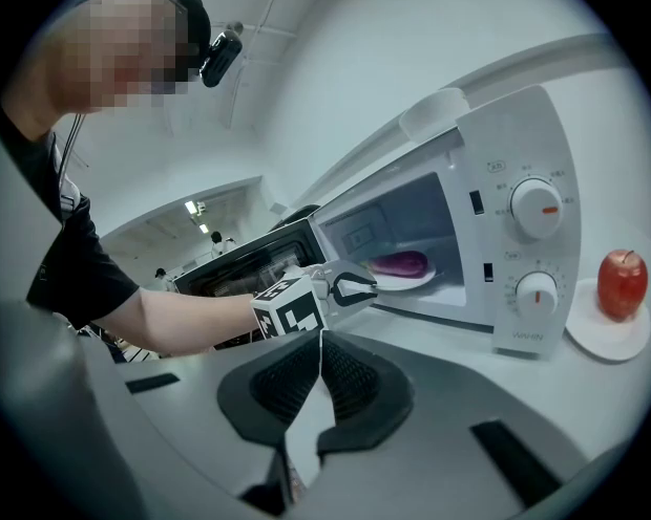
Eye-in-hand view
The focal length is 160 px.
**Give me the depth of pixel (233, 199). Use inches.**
173

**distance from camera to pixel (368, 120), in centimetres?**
96

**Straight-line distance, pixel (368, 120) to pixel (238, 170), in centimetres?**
202

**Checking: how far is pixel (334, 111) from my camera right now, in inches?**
44

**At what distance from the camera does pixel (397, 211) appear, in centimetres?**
47

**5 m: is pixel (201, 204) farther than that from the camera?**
no

